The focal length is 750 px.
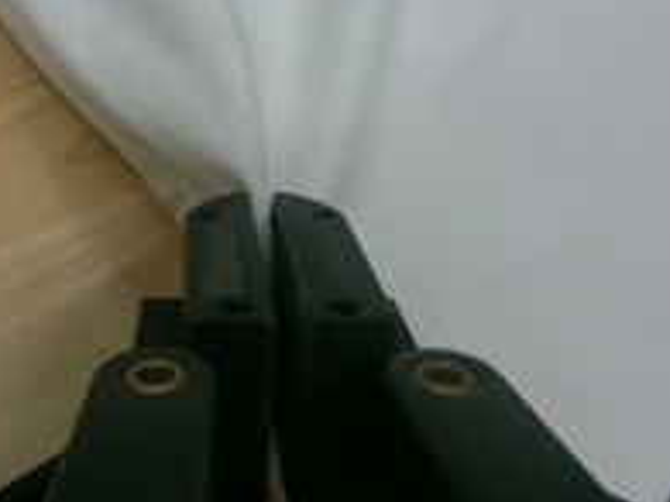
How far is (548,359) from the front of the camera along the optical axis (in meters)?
0.124

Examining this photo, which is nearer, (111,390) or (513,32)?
(111,390)

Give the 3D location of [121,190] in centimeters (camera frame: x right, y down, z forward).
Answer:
(-3.7, -1.0, 12.6)

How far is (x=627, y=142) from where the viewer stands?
0.160m

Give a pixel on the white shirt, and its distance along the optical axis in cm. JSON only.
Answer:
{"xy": [493, 42], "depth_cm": 16.1}

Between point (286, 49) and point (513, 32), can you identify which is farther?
point (513, 32)

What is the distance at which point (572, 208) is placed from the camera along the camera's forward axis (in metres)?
0.144

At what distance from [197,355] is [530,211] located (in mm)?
81

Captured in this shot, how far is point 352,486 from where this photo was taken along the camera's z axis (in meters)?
0.083

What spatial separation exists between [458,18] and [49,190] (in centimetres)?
9.1

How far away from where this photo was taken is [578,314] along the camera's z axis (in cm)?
13.1

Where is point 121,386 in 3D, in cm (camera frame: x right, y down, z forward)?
(-2.0, 1.3, 6.8)

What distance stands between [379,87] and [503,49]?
0.034 meters

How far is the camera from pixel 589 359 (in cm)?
12.7

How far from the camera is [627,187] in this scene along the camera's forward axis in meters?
0.152

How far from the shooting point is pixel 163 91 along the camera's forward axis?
118 mm

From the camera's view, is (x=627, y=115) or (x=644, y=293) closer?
(x=644, y=293)
